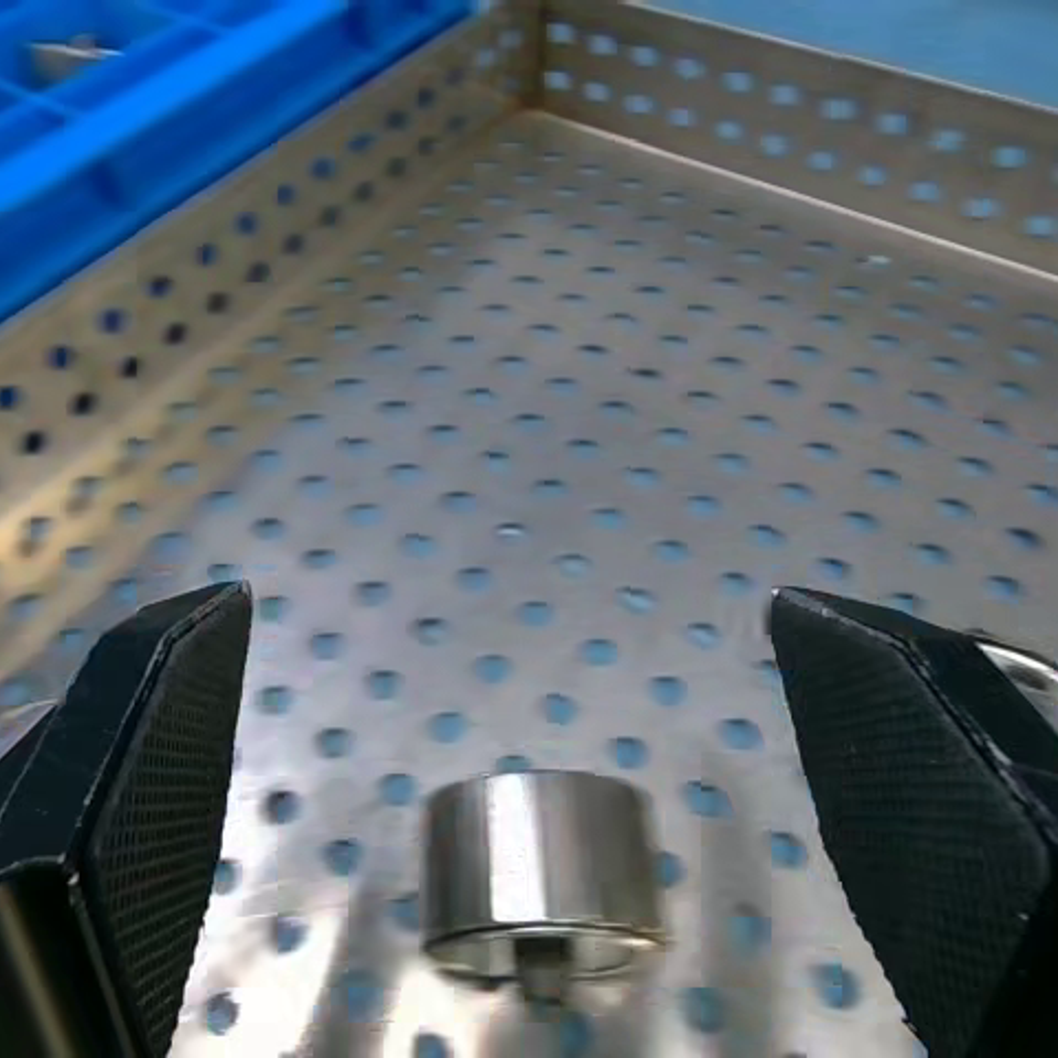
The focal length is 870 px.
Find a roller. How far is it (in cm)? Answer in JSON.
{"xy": [541, 871], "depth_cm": 12.4}
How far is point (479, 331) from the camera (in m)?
0.233
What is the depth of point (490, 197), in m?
0.270
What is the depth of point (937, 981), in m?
0.069
